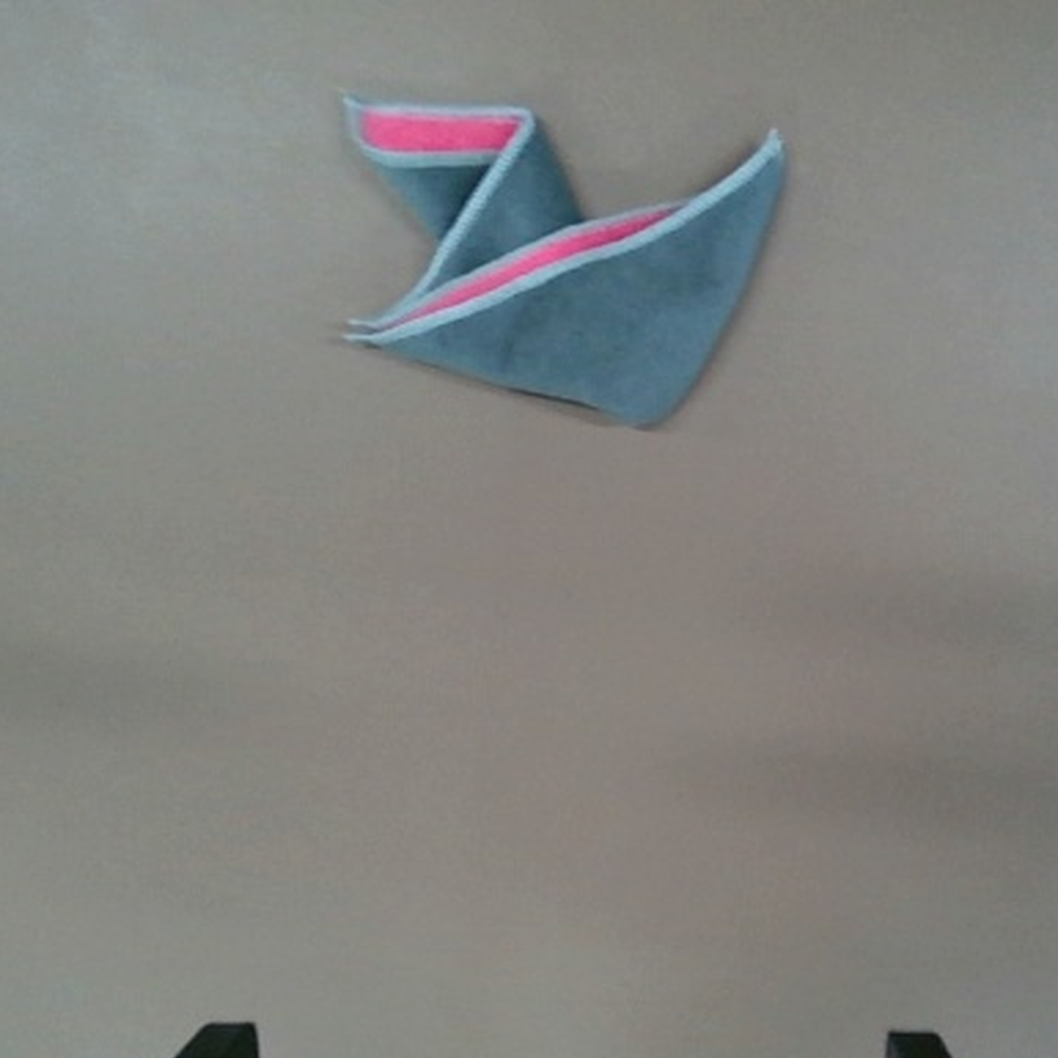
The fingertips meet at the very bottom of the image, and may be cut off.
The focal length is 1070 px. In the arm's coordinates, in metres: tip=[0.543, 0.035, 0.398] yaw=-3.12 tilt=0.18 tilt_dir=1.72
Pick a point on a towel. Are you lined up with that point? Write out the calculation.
Towel: pixel (539, 300)
Where the gripper would land: (604, 554)
Error right in the image ~ -0.026 m
Error up in the image ~ 0.124 m
Image right, in the arm's axes = (cos(yaw), sin(yaw)) = (cos(-3.12), sin(-3.12)) = (-1.000, -0.022)
Image up, in the arm's axes = (-sin(yaw), cos(yaw)) = (0.022, -1.000)
Move = error right * image right + error up * image up = -0.026 * (-1.000, -0.022) + 0.124 * (0.022, -1.000) = (0.029, -0.123) m
Goal = tip + move = (0.543, 0.035) + (0.029, -0.123) = (0.572, -0.088) m
Distance to move = sqrt(0.029**2 + (-0.123)**2) = 0.126 m
Lined up (within 0.02 m)? 0.126 >= 0.02, so no
